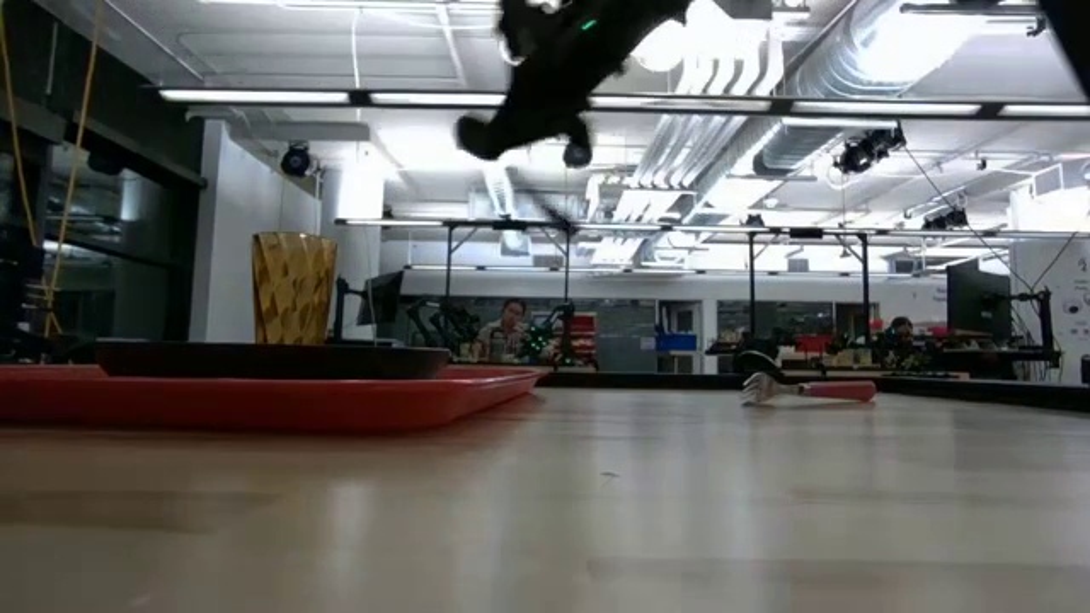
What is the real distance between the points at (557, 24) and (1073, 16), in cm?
37.2
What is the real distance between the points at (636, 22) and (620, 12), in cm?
1.6
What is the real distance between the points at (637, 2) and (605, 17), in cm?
3.0
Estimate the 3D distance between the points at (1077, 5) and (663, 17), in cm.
29.1
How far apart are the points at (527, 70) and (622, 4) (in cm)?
9.6
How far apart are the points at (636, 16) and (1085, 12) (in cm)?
31.5
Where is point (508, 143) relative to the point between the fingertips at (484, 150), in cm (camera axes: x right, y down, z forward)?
2.2, -0.5, -0.4
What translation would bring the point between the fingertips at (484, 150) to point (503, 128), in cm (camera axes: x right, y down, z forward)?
1.8, -1.6, -1.3
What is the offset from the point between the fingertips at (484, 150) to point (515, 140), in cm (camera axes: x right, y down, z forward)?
2.8, -0.8, -0.4
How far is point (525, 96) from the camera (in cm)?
48.3
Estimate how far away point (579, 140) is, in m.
0.541
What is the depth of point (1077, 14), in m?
0.397
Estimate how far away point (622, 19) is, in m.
0.463
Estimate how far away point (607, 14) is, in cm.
46.2
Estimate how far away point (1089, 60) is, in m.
0.401
